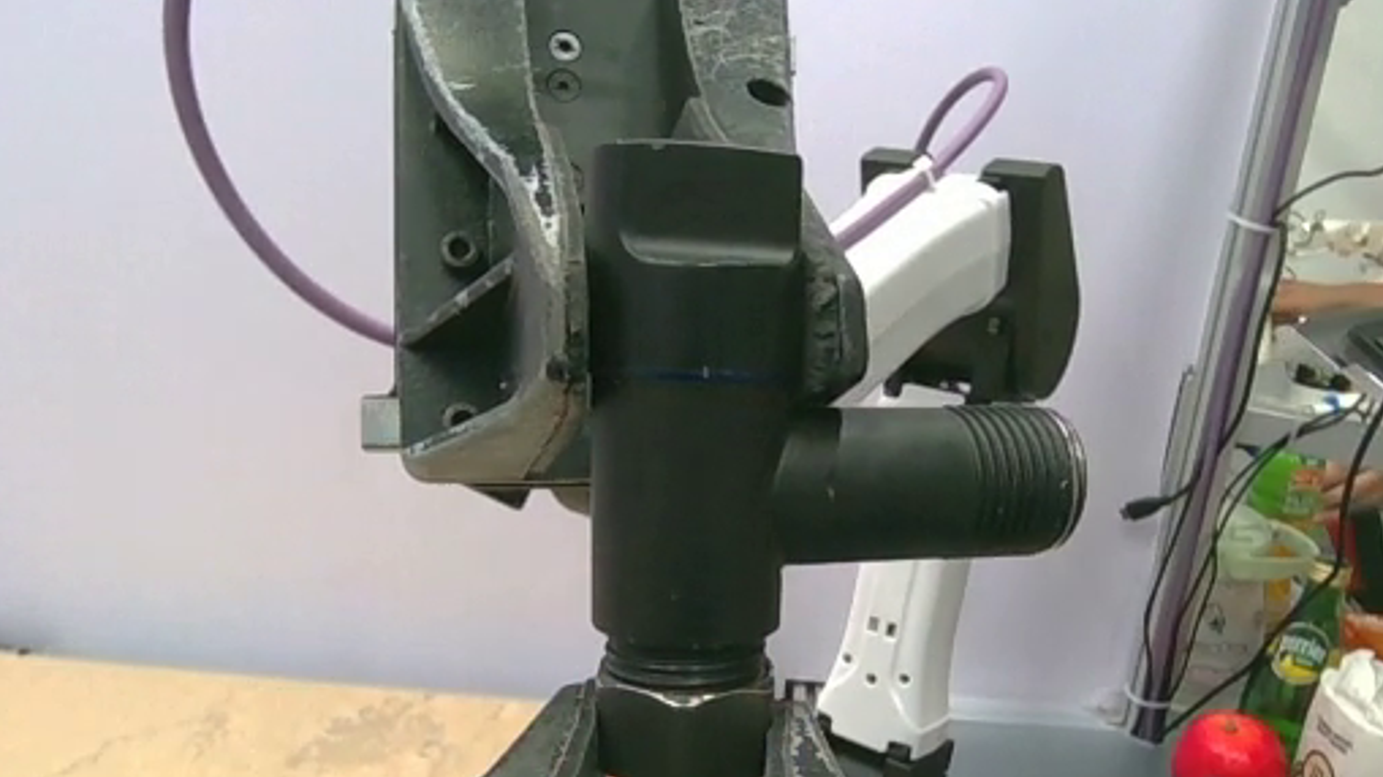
Give me the width of the black fitting located at (x=982, y=479), please. Tell me briefly.
=> About 1.9 cm across.
Estimate depth: the black fitting located at (x=982, y=479). Tell me briefly.
=> Approximately 13.1 cm.
